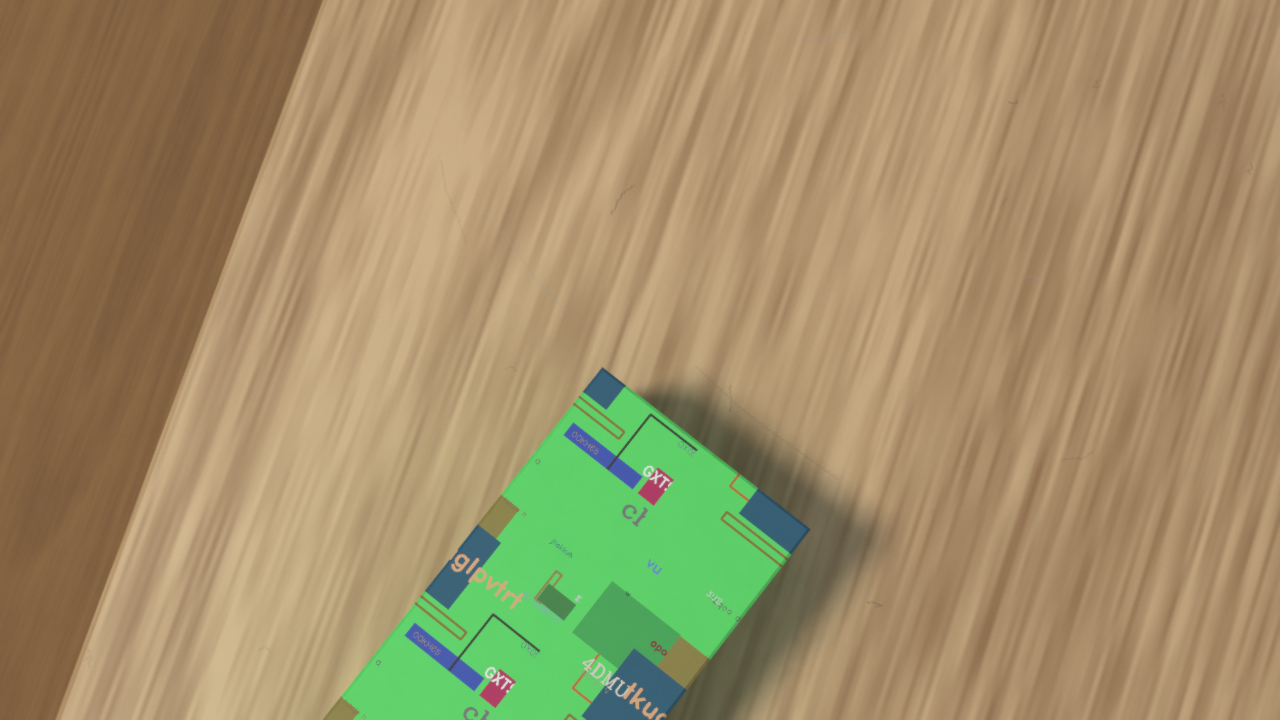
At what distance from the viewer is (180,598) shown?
0.626 meters

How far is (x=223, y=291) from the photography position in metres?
0.639

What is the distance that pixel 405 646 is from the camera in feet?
1.825

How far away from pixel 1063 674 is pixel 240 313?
0.908 feet

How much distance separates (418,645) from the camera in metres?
0.556

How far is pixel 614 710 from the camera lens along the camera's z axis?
0.554 meters

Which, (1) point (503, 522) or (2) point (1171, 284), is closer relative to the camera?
(1) point (503, 522)

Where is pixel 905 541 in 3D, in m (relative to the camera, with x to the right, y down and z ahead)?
(0.081, 0.056, 0.628)

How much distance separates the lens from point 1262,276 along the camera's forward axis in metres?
0.639

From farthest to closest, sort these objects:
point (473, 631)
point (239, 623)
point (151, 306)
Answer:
point (151, 306) > point (239, 623) > point (473, 631)

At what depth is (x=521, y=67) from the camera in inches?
25.54

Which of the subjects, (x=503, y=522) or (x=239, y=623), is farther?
(x=239, y=623)

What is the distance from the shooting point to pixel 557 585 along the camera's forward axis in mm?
558

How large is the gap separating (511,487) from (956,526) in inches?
5.87

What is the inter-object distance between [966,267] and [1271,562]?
0.425 feet

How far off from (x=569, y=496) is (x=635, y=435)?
0.97 inches

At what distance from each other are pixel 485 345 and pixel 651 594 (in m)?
0.116

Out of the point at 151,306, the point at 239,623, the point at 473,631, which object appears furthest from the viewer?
the point at 151,306

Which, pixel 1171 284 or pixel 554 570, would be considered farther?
pixel 1171 284

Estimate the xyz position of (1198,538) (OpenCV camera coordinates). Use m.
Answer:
(0.171, 0.055, 0.628)

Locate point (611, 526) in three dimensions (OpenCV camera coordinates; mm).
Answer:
(-8, 46, 560)

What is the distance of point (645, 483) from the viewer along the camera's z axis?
562 millimetres

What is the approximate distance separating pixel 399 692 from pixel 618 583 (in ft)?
0.217
